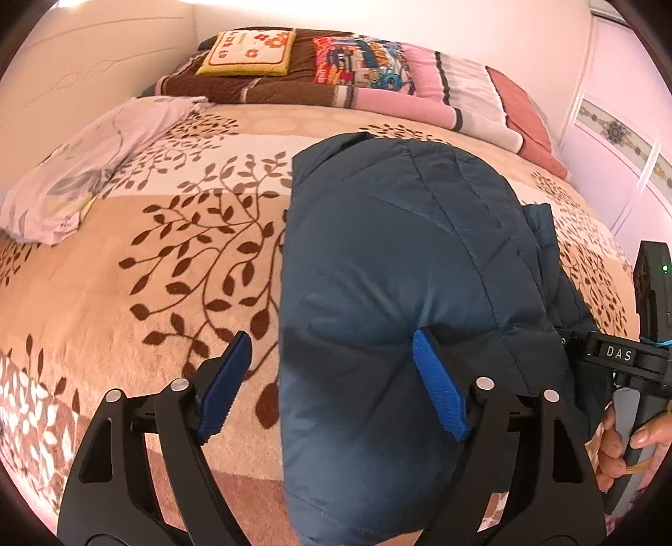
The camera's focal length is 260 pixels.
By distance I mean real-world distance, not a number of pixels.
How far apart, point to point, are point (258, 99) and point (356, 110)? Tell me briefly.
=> Around 32.3 cm.
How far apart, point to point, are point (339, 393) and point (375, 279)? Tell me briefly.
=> Around 6.0 cm.
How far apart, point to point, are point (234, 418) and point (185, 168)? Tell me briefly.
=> Around 41.4 cm.
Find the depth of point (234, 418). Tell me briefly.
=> Approximately 16.0 cm.
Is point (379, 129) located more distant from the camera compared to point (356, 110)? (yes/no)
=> No
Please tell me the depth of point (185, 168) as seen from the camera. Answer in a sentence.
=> It's 38.1 cm away.
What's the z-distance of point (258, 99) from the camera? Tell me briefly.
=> Maybe 68.6 cm.
